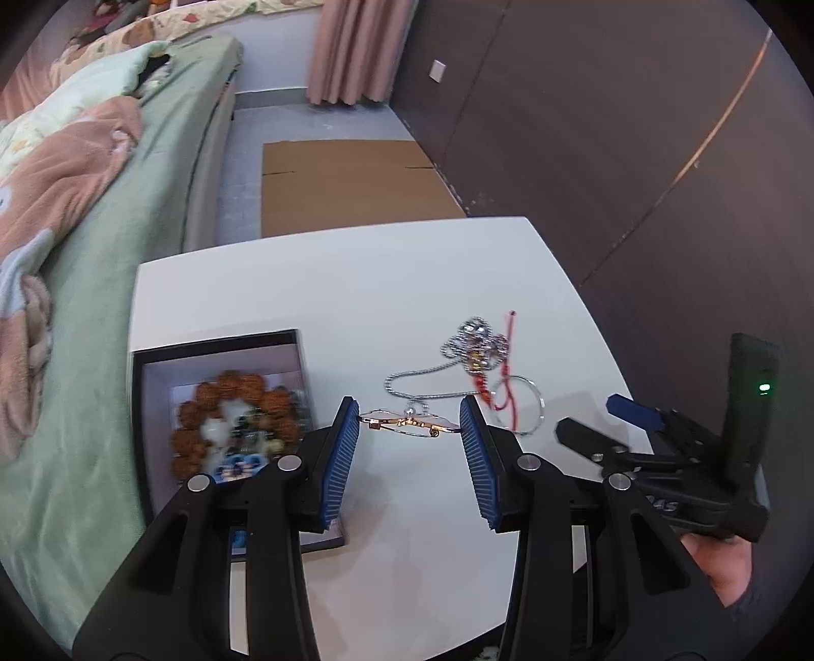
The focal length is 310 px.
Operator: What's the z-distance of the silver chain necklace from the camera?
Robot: Approx. 10.0 inches
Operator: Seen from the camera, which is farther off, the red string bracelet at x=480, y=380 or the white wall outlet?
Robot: The white wall outlet
